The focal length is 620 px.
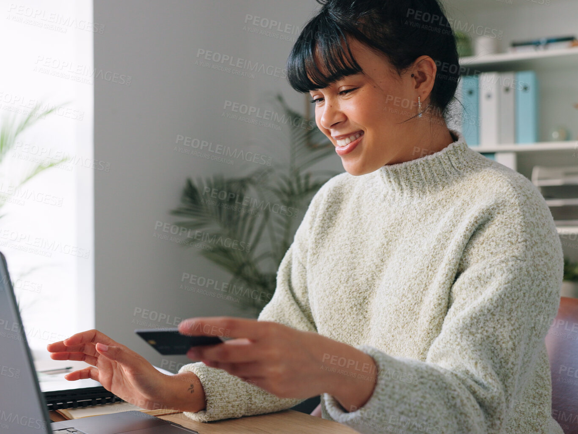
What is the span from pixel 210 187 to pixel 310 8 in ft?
3.58

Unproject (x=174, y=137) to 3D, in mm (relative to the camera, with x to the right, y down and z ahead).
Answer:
(-524, -360, 2814)

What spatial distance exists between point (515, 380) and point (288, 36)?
2.69 m

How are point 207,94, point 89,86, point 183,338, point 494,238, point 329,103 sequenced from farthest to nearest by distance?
point 207,94
point 89,86
point 329,103
point 494,238
point 183,338

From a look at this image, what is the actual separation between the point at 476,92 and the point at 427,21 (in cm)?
177

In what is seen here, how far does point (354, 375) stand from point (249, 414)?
0.41 m

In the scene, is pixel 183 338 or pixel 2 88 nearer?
pixel 183 338

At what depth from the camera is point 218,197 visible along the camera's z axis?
2.90 meters

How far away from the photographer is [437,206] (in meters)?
1.05

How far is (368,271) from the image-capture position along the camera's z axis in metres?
1.13

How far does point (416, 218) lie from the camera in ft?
3.55

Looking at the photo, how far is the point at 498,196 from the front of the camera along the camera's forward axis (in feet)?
3.05

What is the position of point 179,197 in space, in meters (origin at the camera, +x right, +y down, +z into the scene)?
(-0.51, -0.09, 2.86)

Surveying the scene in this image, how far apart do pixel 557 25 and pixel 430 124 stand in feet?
6.96

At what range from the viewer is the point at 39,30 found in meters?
2.57

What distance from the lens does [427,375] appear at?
71 cm

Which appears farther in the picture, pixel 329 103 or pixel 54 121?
pixel 54 121

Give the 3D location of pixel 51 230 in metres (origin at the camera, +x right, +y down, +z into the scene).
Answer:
(-1.00, 0.05, 2.56)

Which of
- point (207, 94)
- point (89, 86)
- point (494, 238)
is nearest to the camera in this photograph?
point (494, 238)

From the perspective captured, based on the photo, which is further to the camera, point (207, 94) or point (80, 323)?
point (207, 94)

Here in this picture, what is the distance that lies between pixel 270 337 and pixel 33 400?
0.73 ft

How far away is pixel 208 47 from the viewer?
305 cm

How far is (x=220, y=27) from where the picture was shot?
10.2ft
